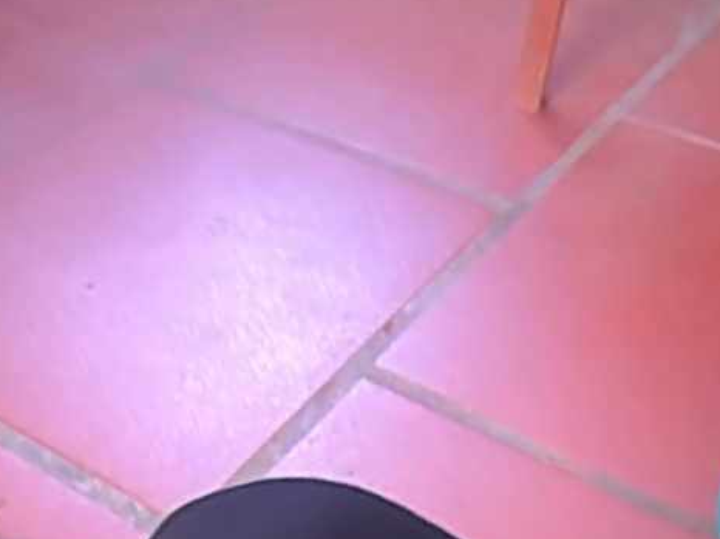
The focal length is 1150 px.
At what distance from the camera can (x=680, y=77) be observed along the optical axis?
4.777ft

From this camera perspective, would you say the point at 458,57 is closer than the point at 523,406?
No

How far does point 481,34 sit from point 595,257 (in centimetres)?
46.7

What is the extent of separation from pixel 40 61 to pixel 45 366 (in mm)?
555

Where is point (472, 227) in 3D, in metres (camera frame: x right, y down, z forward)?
(0.112, -0.041, 1.173)

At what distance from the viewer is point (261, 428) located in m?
0.924

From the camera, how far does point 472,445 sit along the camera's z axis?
36.01 inches

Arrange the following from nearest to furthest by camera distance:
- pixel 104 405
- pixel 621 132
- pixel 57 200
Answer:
pixel 104 405 < pixel 57 200 < pixel 621 132

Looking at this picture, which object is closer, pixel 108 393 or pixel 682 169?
pixel 108 393

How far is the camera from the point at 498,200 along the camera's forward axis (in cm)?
122.4

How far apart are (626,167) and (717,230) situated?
0.147 metres

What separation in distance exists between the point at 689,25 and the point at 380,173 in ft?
1.822

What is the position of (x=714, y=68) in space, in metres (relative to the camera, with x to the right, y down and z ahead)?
(0.442, -0.250, 1.481)

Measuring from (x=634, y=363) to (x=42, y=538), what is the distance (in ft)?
1.712

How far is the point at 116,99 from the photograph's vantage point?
4.438 feet

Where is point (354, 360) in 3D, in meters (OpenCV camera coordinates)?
(-0.005, 0.079, 0.998)

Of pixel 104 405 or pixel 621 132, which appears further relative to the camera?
pixel 621 132

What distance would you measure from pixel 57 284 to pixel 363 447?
348 mm

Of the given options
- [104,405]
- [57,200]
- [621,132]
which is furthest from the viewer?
[621,132]

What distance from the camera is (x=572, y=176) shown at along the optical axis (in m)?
1.259

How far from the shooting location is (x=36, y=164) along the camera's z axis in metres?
1.280

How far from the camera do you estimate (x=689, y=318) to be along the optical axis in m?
1.058

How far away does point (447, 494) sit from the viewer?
2.856ft
